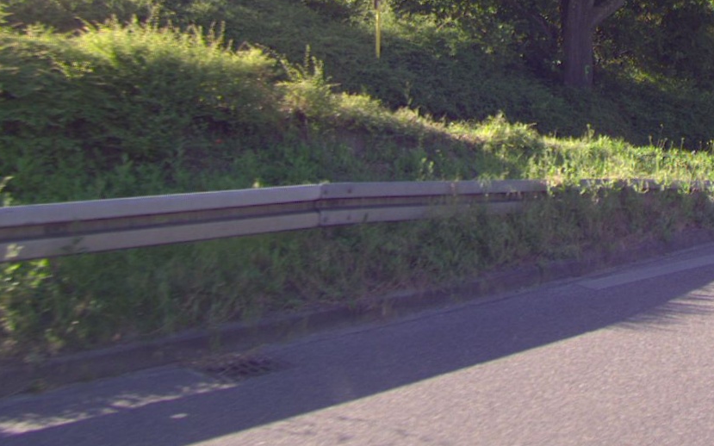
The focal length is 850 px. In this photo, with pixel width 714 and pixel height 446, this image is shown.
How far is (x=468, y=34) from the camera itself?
14367 millimetres

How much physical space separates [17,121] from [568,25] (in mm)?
11606

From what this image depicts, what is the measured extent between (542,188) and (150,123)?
355cm

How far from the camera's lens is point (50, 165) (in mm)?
7319

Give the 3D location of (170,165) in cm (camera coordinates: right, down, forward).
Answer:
(-163, -50, 777)

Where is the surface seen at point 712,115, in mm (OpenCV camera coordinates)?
(7788, -2192, 17896)

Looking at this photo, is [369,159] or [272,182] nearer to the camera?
[272,182]

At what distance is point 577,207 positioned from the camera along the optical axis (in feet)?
26.7

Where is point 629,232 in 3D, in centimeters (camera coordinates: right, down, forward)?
(267, 10, 825)

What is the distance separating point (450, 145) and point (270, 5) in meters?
6.03

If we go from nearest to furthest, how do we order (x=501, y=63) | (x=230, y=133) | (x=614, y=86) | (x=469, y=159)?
(x=230, y=133), (x=469, y=159), (x=501, y=63), (x=614, y=86)

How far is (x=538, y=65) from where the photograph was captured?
57.1 ft

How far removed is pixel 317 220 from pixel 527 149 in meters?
4.25

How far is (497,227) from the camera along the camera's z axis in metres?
7.24

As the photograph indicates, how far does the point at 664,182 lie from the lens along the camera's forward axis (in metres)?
9.16

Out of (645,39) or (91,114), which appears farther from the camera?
(645,39)

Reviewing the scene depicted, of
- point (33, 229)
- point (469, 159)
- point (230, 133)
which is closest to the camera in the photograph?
point (33, 229)

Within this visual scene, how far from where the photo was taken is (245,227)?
6.05 meters

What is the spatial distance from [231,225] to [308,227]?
0.79m

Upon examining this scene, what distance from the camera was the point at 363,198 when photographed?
6718mm

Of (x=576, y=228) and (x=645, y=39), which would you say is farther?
(x=645, y=39)

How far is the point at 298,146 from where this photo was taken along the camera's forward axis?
8.39 metres

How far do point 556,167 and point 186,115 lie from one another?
11.6 feet
